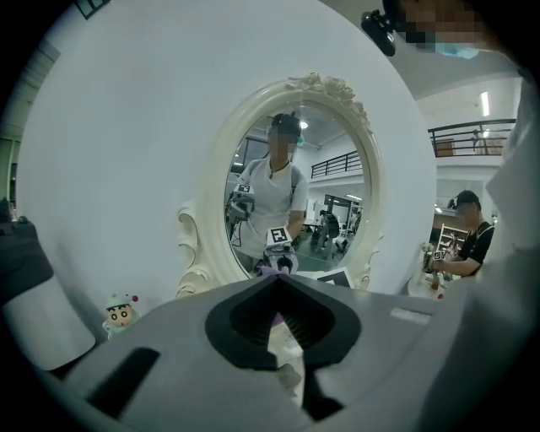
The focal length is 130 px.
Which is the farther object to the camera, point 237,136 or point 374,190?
point 374,190

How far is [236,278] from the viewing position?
0.267 meters

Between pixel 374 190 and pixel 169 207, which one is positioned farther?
pixel 374 190

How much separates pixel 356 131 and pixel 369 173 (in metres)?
0.146

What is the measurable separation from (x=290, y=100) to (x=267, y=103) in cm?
7.6

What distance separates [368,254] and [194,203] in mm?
538

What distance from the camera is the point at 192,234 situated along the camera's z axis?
0.228m

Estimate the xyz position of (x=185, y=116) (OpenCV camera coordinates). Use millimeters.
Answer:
(-181, -203, 194)

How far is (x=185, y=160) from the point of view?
0.213 metres

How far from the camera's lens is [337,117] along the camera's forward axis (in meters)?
0.315

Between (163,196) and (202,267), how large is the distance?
0.553 ft

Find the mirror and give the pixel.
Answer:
[294, 177]

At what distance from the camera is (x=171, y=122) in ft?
0.619

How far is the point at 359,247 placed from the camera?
39.0cm

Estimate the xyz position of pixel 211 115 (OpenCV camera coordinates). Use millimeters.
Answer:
(-125, -201, 207)

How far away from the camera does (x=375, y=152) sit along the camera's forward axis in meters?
0.321

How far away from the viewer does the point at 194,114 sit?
19.9 cm

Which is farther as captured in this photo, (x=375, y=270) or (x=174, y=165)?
(x=375, y=270)
